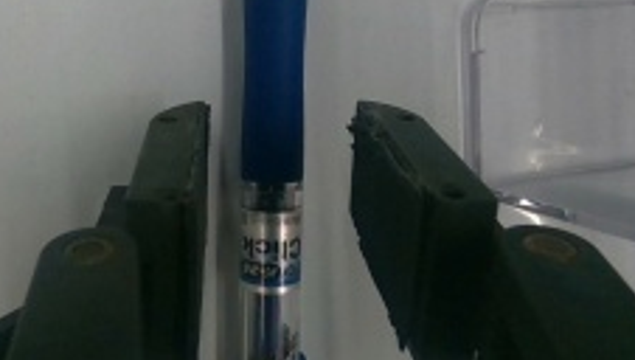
**Question:** i need the depth for the spot at (110, 43)
[mm] Tell me briefly.
**Answer:** Estimated at 105 mm.

**Question:** How far apart, point to point, are the spot at (509, 251) and the spot at (583, 299)? [mm] Tell me briefly.
**Answer:** Looks like 9 mm.

**Question:** Is the spot at (347, 319) or the spot at (509, 251) the nearer one? Answer in a sentence.
**Answer:** The nearer one is the spot at (509, 251).

**Question:** i need the depth for the spot at (226, 215)
[mm] Answer in a sentence.
**Answer:** I'd say 119 mm.

**Question:** what depth is the spot at (583, 299) at
[mm] Tell me briefly.
**Answer:** Roughly 67 mm.

**Question:** Can you tell how far the spot at (209, 341) is from the camera? [mm] Tell me briefly.
**Answer:** 122 mm, roughly.

